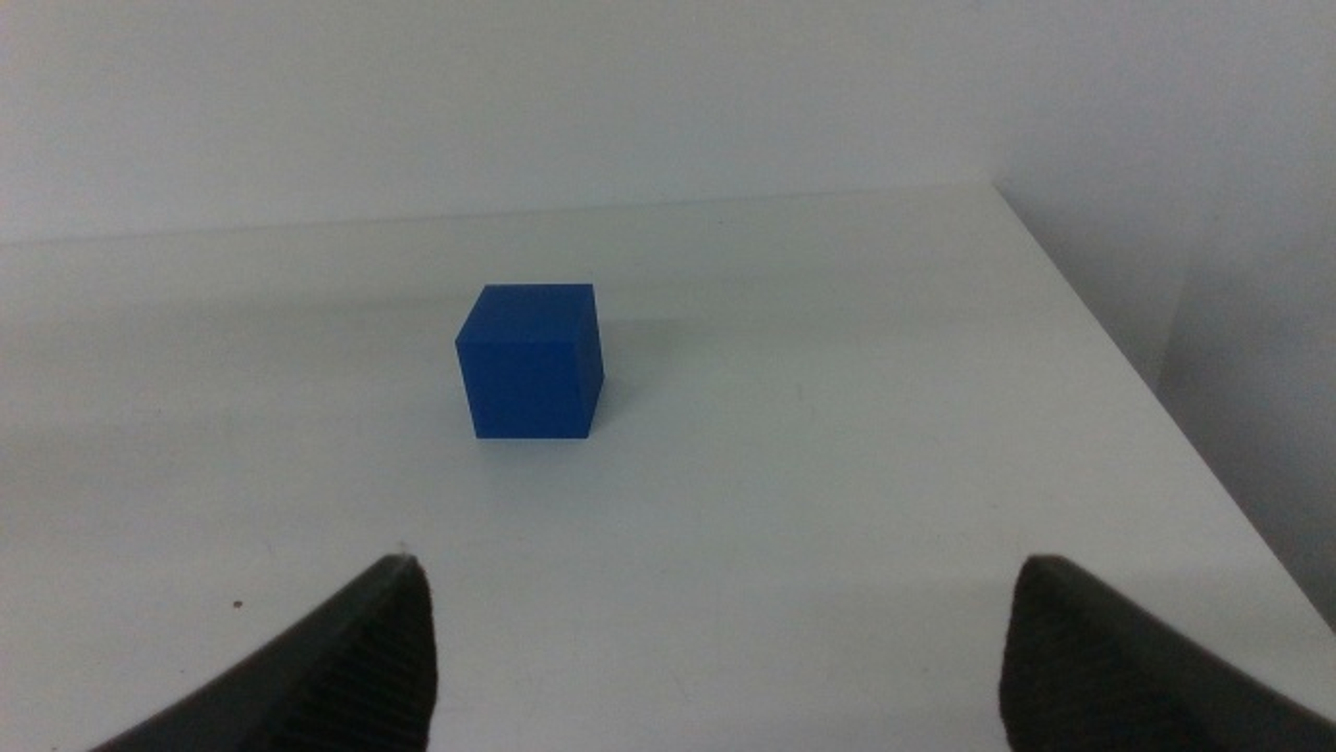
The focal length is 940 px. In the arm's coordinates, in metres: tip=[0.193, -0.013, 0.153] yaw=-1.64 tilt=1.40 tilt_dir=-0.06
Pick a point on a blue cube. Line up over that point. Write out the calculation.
Blue cube: pixel (531, 364)
Where the gripper would land: below the picture
Gap right in the picture ≈ -0.070 m
Gap up in the picture ≈ 0.252 m
Picture right, in the arm's axes = (cos(yaw), sin(yaw)) = (cos(-1.64), sin(-1.64)) = (-0.069, -0.998)
Picture up, in the arm's axes = (-sin(yaw), cos(yaw)) = (0.998, -0.069)
Move = gap right × picture right + gap up × picture up = -0.070 × (-0.069, -0.998) + 0.252 × (0.998, -0.069) = (0.256, 0.052) m
Goal = tip + move = (0.193, -0.013) + (0.256, 0.052) = (0.449, 0.039) m
Length of the move = √(0.256² + 0.052²) = 0.261 m
Lined up before moving (within 0.02 m)? 0.261 ≥ 0.02, so no
